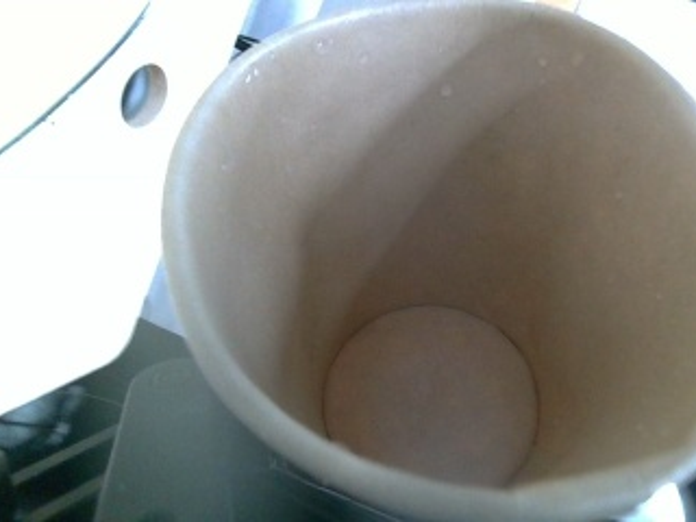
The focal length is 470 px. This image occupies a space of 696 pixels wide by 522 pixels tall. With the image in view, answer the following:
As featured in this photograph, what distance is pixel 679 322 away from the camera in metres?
0.070

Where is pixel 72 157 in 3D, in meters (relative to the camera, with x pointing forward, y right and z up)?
(0.320, -0.177, 0.067)

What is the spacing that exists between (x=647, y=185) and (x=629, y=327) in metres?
0.026

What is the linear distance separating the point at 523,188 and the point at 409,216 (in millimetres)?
31

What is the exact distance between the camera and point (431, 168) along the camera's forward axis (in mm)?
109

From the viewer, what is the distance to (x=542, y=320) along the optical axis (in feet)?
0.388

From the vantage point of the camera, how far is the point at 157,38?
0.338m

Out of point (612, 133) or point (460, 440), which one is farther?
point (460, 440)

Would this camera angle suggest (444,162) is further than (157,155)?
No

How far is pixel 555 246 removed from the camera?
102 mm

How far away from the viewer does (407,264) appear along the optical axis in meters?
0.138

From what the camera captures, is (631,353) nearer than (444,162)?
Yes

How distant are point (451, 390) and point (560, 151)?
0.072 metres

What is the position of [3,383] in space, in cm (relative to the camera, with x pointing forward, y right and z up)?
(34.7, -23.8, -8.5)

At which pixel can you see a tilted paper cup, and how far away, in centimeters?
(460,270), 13.6 centimeters

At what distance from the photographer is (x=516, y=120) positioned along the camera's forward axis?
9.4 centimetres

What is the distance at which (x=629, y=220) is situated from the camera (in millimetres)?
82

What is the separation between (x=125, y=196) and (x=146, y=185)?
0.022 m
